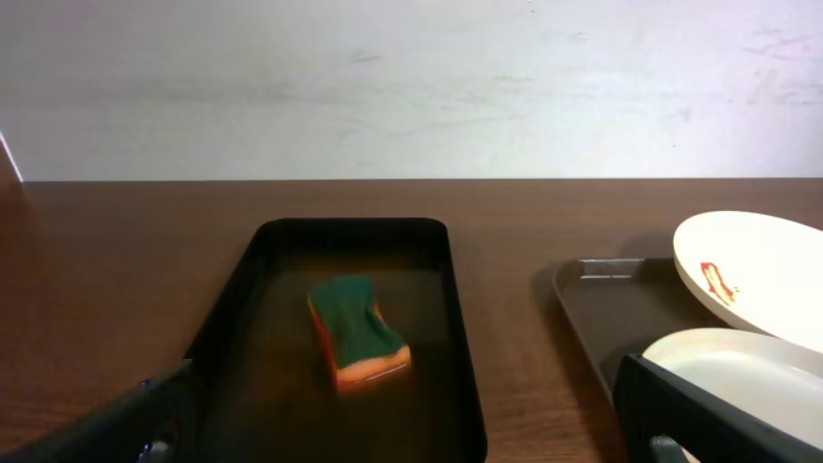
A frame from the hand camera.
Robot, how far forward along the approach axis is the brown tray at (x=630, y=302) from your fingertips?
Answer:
0.243m.
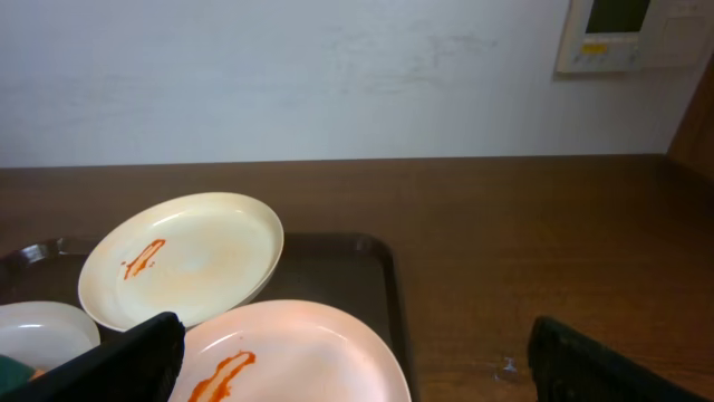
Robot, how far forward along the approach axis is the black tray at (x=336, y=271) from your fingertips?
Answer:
0.235m.
